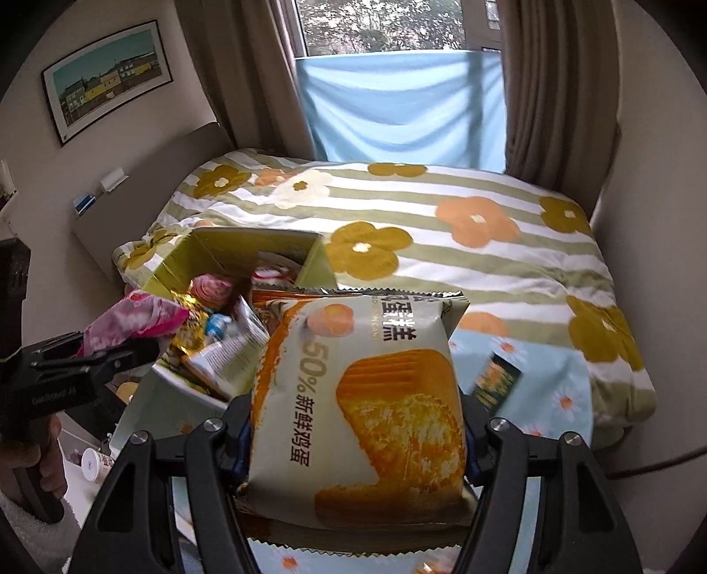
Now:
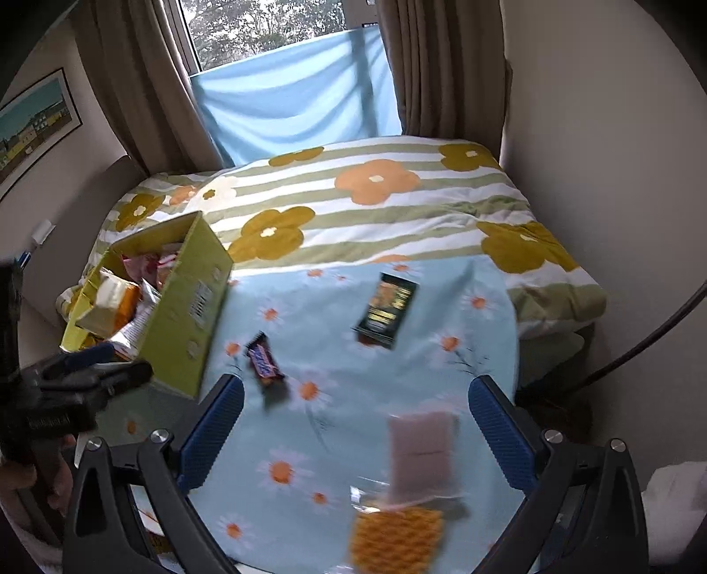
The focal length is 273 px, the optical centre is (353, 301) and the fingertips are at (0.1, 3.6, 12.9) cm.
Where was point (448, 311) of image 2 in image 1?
[540, 406]
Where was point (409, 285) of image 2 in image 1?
[514, 371]
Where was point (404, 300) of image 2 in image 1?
[508, 386]
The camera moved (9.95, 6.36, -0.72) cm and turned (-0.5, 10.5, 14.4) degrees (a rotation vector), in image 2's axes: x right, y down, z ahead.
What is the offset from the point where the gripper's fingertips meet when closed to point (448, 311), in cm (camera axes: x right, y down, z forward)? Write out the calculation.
Same point in image 1: (540, 406)
Lens distortion: too large to triangulate
Depth by eye ≈ 32.8 cm
Right of the camera ≈ 12.0 cm
Down from the camera ≈ 1.3 cm
From the fingertips = (right, down, depth) - fingertips = (12.0, 1.3, 32.8) - (0.1, 3.6, 12.9) = (11.9, -2.3, 19.9) cm
Between the fingers? no
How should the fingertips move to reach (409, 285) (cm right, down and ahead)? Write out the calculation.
Same point in image 1: (514, 371)
Lens distortion: too large to triangulate
Depth by eye ≈ 35.2 cm
Right of the camera ≈ 7.4 cm
Down from the camera ≈ -2.1 cm
From the fingertips = (right, down, depth) - fingertips = (7.4, -2.1, 35.2) - (0.1, 3.6, 12.9) = (7.3, -5.7, 22.3) cm
Between the fingers? no
